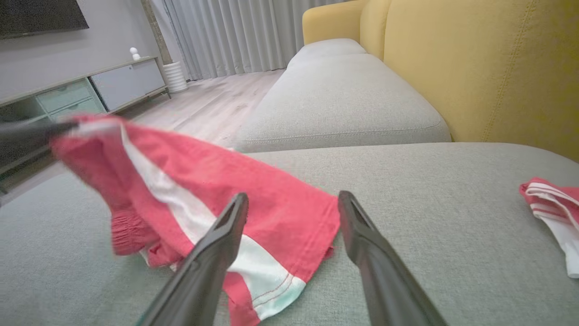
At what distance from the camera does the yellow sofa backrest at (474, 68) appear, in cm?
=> 45.3
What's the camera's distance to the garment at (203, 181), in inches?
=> 8.5
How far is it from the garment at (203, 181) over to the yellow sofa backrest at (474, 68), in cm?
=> 58.1
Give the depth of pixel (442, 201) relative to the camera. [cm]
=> 24.9
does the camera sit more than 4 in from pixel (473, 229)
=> yep
